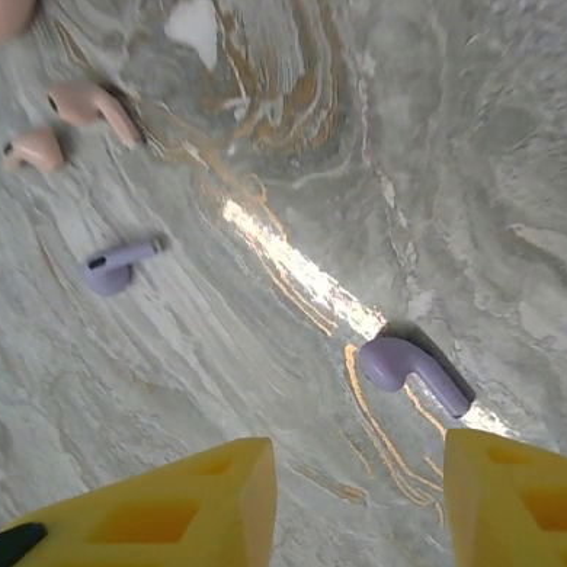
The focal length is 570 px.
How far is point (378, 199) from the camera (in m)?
0.15
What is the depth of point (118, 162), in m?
0.19
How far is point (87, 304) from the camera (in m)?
0.21
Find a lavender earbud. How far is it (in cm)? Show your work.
Pixel: (387, 358)
Edges: (360, 352), (463, 391)
Span in pixels = √((463 − 360)² + (391 − 352)²) = 110 px
True span ≈ 3.0 cm
Distance from the camera = focal length × true span ÷ span in pixels = 570 × 3.0 ÷ 110 = 15.5 cm
